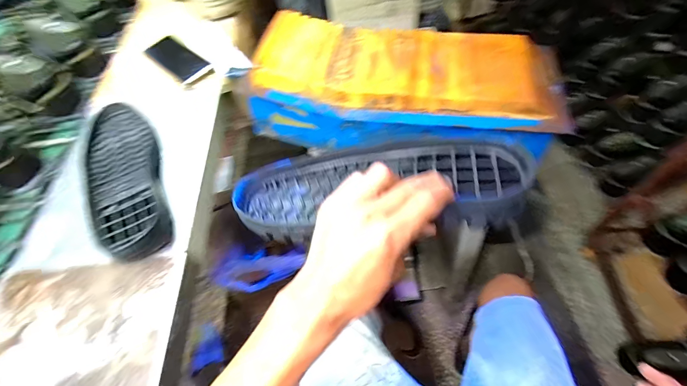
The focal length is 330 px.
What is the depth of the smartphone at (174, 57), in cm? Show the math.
Edge pixels: (156, 42), (202, 77)
Physical size parallel to the image plane ≈ 11.4 cm
Apparent size = sqrt((202 - 156)^2 + (77 - 42)^2) = 58 px
Distance from the camera = focal length * physical size / apparent size = 330 * 11.4 / 58 = 64.9 cm
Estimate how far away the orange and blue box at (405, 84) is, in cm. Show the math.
Edge pixels: (245, 79), (570, 114)
Physical size parallel to the image plane ≈ 45.8 cm
Apparent size = sqrt((570 - 245)^2 + (114 - 79)^2) = 327 px
Distance from the camera = focal length * physical size / apparent size = 330 * 45.8 / 327 = 46.2 cm
